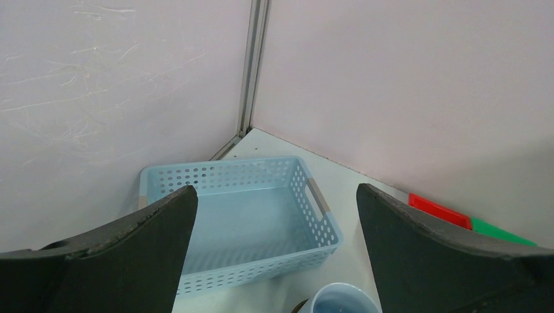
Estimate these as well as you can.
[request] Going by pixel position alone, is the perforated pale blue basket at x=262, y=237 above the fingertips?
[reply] no
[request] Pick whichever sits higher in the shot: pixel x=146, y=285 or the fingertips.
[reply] the fingertips
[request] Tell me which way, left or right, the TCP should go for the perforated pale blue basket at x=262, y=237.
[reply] left
